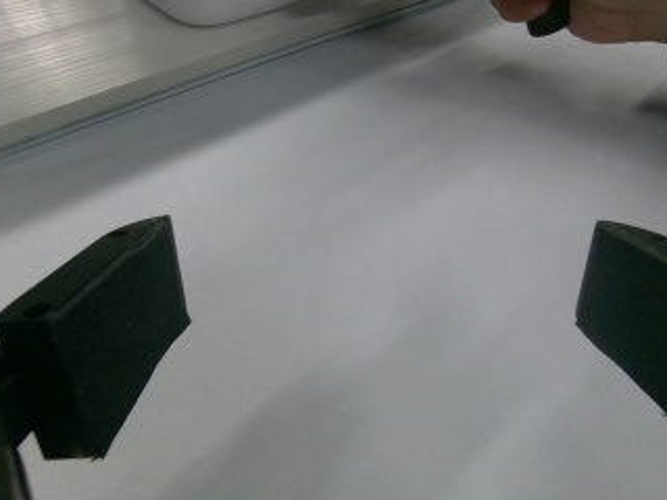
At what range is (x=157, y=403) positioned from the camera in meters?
0.140

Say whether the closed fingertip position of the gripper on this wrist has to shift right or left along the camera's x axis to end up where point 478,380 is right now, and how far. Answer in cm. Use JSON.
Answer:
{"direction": "right", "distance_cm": 3.5}

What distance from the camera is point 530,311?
0.554ft

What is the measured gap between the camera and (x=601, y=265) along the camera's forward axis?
0.291ft

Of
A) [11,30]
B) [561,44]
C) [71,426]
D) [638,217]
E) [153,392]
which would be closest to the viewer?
[71,426]

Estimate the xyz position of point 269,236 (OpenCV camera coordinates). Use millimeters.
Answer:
(-25, -5, 184)

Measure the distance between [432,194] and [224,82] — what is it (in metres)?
0.132

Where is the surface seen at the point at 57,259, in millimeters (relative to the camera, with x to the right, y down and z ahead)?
(-102, 3, 171)

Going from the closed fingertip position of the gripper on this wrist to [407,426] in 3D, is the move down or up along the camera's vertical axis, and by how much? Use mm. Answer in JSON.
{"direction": "down", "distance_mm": 53}

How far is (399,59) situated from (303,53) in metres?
0.059

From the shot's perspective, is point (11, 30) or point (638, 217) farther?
point (11, 30)

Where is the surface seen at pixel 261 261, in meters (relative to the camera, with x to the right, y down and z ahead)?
(-0.028, 0.004, 0.176)

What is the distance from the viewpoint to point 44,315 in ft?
0.204

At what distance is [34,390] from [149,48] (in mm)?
220

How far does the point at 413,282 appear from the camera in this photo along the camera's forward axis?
174mm

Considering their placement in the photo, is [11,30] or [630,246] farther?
[11,30]

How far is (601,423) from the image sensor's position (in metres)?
0.143

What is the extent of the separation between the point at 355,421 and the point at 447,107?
18.3cm

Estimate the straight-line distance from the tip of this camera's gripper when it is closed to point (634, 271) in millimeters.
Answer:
51

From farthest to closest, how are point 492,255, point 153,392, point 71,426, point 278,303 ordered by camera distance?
1. point 492,255
2. point 278,303
3. point 153,392
4. point 71,426

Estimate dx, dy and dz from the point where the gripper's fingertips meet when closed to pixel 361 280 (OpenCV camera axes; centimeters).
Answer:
(-0.3, 1.0, 6.2)

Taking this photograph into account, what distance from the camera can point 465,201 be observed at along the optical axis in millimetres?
205

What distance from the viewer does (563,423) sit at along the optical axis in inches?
5.59

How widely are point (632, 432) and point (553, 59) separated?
0.248m

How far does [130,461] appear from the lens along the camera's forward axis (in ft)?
0.422

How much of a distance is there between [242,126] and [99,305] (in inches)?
6.77

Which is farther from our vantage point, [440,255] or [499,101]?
[499,101]
